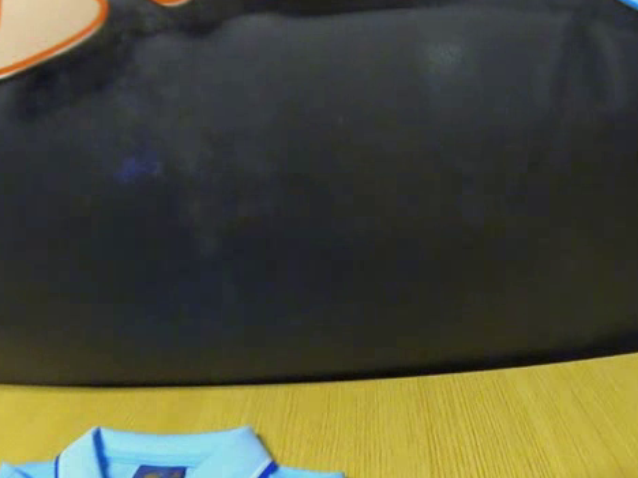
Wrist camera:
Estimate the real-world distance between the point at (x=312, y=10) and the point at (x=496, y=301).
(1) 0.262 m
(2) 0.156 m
1
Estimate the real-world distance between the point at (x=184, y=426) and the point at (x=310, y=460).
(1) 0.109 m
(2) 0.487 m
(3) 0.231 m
1
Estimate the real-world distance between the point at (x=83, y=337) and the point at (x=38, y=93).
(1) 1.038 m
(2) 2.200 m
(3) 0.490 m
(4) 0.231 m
4
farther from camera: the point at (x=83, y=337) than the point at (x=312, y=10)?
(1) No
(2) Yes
2
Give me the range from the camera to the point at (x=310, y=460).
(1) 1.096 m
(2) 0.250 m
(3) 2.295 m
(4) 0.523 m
2
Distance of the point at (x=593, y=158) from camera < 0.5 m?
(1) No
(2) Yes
2
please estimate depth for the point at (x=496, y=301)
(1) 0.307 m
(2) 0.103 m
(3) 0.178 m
1
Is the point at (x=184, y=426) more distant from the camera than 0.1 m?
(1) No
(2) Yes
2
